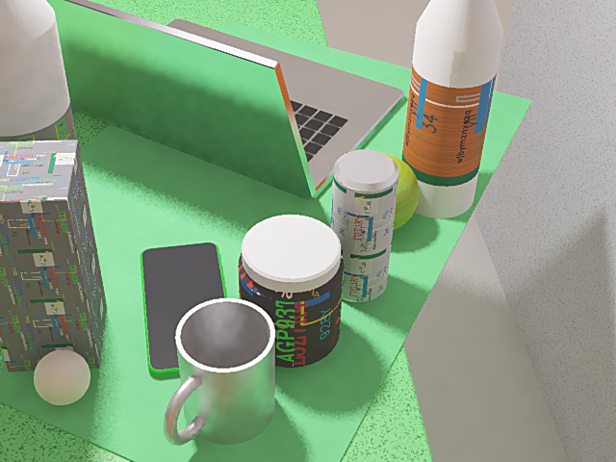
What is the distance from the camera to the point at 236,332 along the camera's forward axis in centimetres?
72.3

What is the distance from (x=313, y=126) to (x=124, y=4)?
0.382 meters

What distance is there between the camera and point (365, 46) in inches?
91.45

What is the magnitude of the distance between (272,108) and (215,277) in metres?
0.159

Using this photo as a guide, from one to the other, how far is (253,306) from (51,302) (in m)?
0.154

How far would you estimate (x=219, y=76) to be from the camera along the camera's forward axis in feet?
2.634

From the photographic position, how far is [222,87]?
2.678ft

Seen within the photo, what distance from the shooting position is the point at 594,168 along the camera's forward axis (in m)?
1.255

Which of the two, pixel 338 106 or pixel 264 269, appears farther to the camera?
pixel 338 106

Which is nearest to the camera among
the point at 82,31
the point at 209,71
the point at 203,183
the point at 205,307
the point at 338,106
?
the point at 205,307

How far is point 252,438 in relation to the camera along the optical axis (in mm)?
711

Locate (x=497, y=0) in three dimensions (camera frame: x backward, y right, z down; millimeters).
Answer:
(-2521, 513, -625)

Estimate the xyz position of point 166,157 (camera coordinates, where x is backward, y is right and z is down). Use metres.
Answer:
(-0.973, -0.148, -0.077)

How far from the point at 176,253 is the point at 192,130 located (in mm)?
140

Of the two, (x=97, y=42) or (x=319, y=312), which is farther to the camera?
(x=97, y=42)

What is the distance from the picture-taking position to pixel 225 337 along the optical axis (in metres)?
0.728

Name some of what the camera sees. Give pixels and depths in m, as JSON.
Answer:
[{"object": "jar", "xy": [295, 285], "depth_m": 0.699}, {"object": "phone", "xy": [174, 295], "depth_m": 0.812}]

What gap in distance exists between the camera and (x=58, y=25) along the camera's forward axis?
2.870 feet
